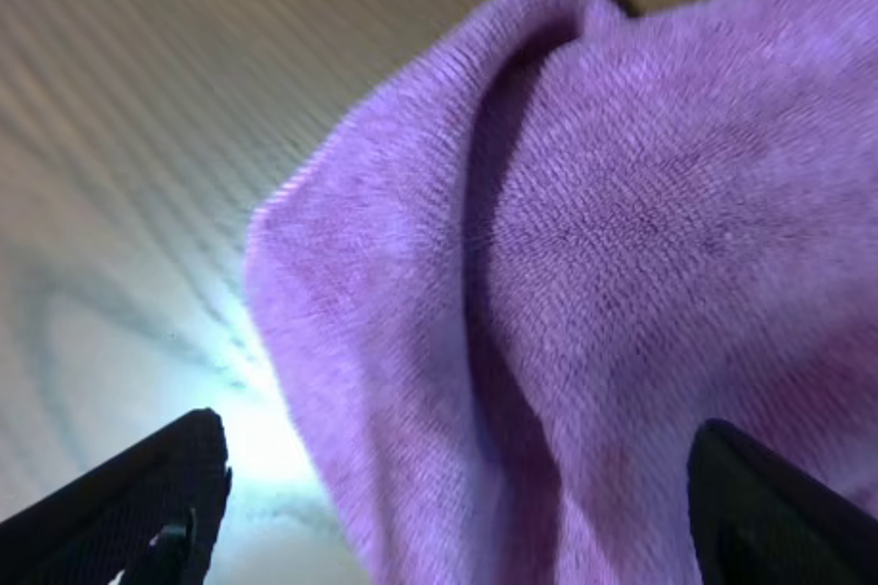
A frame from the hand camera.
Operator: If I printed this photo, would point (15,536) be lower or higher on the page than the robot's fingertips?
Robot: lower
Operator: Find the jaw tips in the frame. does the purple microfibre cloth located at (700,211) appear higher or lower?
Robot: higher
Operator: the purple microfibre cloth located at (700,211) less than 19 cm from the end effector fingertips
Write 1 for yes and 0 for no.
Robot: 1
